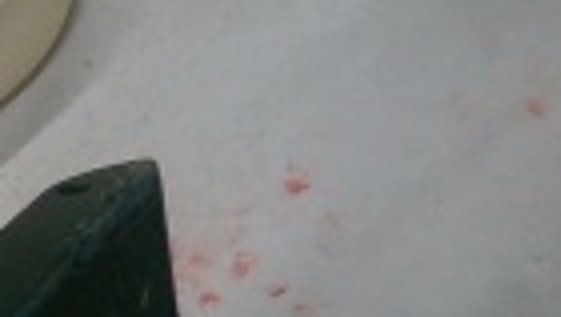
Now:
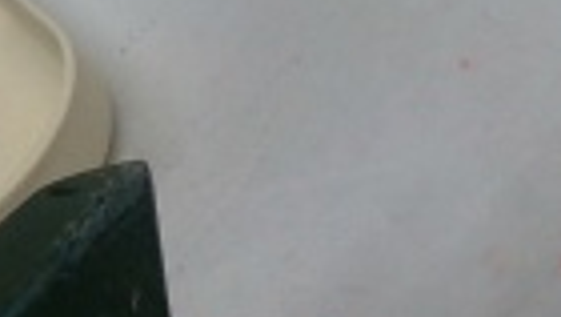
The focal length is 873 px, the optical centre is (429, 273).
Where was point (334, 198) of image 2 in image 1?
[302, 49]
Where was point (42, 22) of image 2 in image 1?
out of view
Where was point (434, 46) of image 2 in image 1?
out of view
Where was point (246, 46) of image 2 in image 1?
out of view
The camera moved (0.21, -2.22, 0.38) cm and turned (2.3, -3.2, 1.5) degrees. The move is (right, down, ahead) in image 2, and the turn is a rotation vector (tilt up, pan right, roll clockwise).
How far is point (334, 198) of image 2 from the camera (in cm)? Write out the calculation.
Same point in image 1: (302, 49)
Lens distortion: small
Without the rotation = (302, 49) rotated by (-2.3, 3.2, -1.5) degrees = (347, 90)
Parallax in y = 90 - 198 = -108 px
Pixels from centre = 90 - 273 = -183 px
Depth = (focal length × move down - pixels from centre × move ahead) / parallax = (873 × (-2.22) - (-183) × 0.38) / (-108) = (-1938.06 - (-69.54)) / (-108) = -1868.52 / (-108) = 17.3 cm
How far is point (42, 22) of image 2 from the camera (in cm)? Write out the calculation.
Same point in image 1: out of view, so can't triangulate
Depth ≈ 19.8 cm
